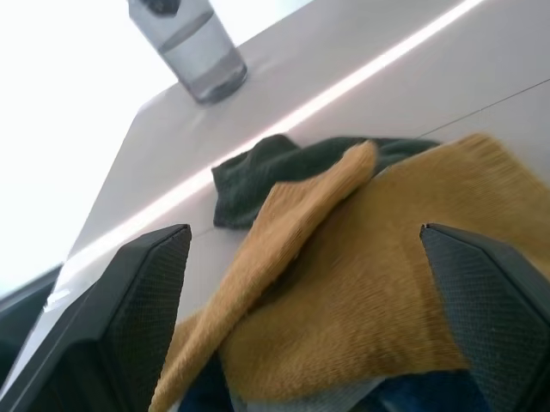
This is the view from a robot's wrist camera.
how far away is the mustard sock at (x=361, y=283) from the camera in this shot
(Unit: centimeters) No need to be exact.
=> Its depth is about 12 cm.
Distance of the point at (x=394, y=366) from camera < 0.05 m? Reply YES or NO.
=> NO.
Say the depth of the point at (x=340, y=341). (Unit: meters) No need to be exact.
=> Roughly 0.11 m from the viewpoint.
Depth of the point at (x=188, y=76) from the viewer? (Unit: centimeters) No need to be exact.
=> Approximately 44 cm.
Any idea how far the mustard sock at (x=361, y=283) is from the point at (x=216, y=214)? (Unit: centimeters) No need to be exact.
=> Close to 16 cm.
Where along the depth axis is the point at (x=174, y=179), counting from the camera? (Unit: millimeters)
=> Roughly 360 mm.
